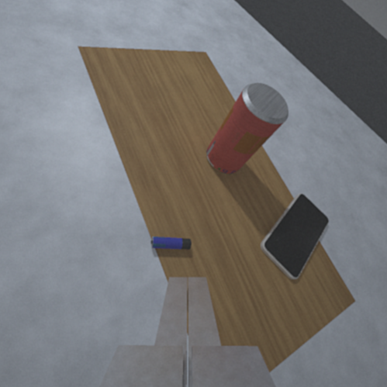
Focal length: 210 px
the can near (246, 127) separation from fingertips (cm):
21.2
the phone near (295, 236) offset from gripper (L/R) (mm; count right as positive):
171
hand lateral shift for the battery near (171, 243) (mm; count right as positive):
-21
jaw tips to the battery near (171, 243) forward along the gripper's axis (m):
0.128
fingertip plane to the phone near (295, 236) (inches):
7.9
